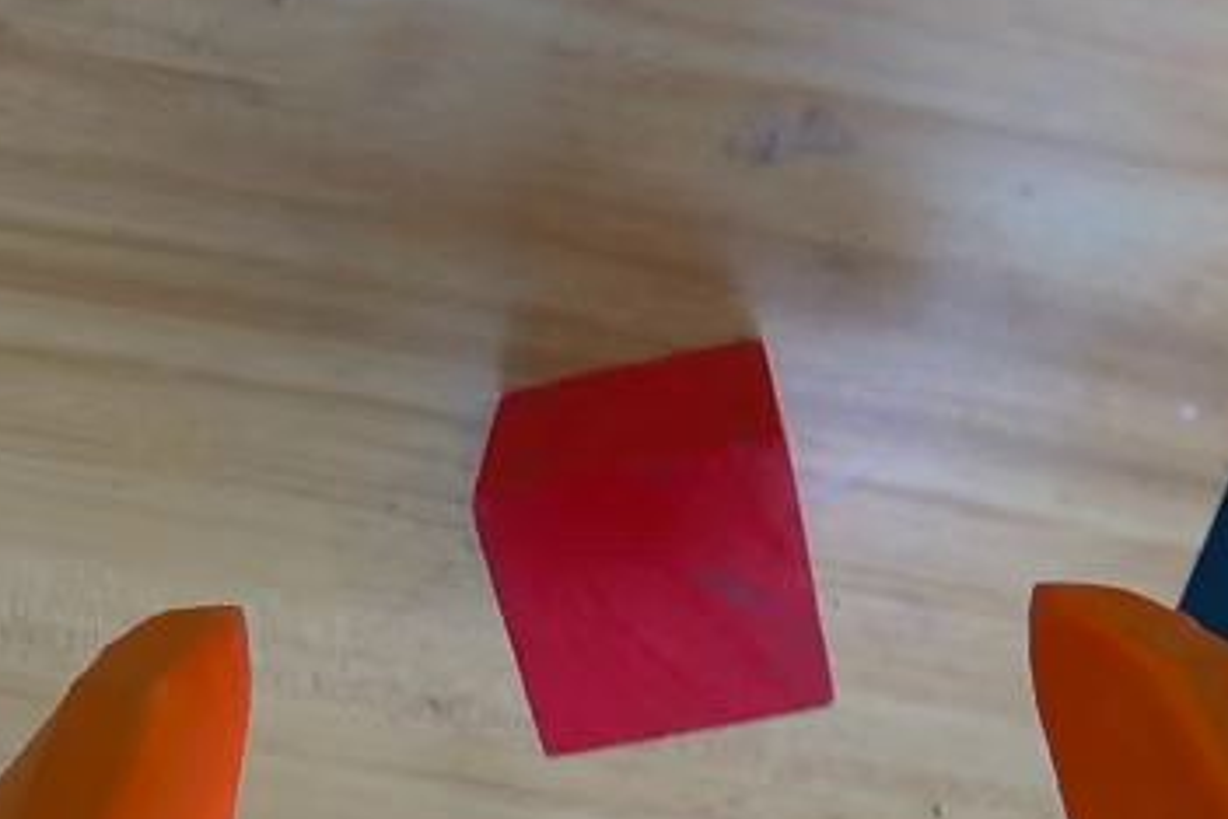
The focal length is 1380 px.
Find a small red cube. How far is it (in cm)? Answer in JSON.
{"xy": [634, 491], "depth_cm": 16.9}
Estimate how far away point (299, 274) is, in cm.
20.1
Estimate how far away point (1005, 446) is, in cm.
20.7
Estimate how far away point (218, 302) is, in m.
0.203
